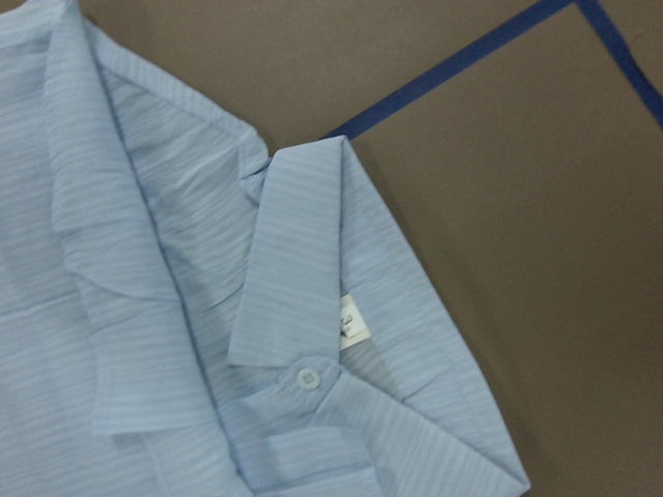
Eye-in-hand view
camera depth of the surface at (583, 286) (m): 0.243
the surface at (240, 108) depth (m): 0.265
the surface at (29, 398) distance from the surface at (333, 265) (m): 0.190
the surface at (396, 205) range from camera (m): 0.254
viewer distance to the surface at (333, 265) (m): 0.254
the surface at (29, 398) depth value (m): 0.272
distance camera to the surface at (535, 330) (m): 0.245
